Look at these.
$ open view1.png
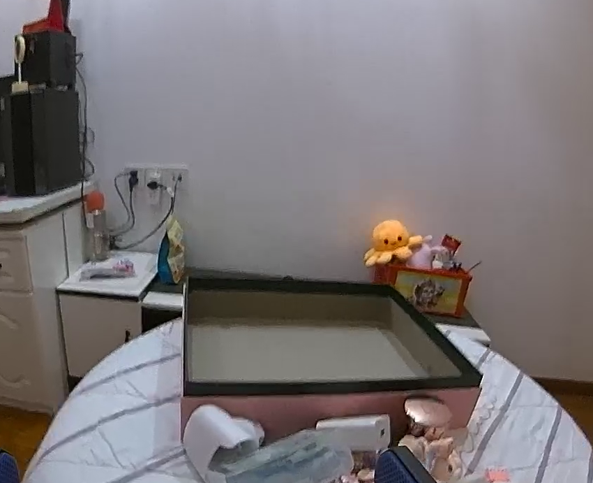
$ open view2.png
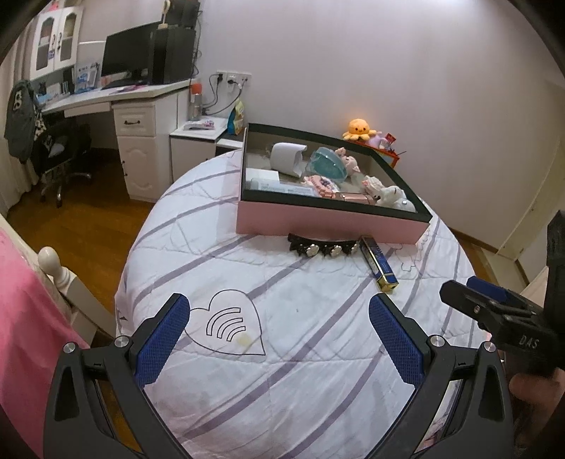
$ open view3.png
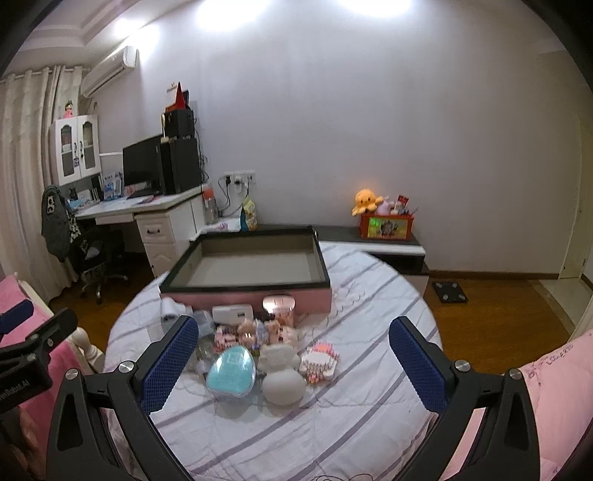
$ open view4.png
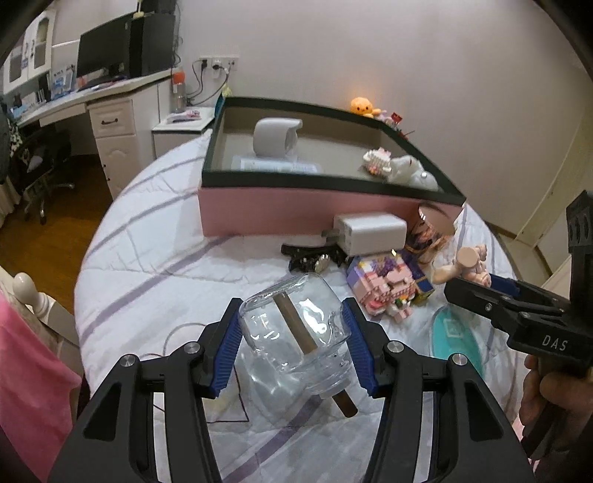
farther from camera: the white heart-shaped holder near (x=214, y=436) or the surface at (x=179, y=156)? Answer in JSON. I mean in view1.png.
{"estimate": "surface at (x=179, y=156)"}

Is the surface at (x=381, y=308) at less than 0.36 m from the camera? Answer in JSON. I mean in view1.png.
{"estimate": false}

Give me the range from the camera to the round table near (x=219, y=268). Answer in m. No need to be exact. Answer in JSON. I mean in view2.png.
{"estimate_m": 0.2}

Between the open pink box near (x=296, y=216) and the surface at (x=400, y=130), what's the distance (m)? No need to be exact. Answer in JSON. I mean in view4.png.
{"estimate_m": 1.4}

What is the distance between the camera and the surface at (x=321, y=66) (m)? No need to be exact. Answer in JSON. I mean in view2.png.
{"estimate_m": 1.0}

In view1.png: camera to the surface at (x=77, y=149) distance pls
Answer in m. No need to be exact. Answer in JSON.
{"estimate_m": 1.4}

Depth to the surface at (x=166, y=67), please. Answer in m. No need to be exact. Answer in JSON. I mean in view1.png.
{"estimate_m": 1.4}

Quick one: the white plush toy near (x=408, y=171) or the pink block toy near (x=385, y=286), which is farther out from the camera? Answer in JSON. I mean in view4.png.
{"estimate": "white plush toy"}

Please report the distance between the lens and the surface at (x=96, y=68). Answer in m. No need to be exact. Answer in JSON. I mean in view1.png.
{"estimate_m": 1.4}

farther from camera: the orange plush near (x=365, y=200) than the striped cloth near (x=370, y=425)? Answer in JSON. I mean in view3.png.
{"estimate": true}

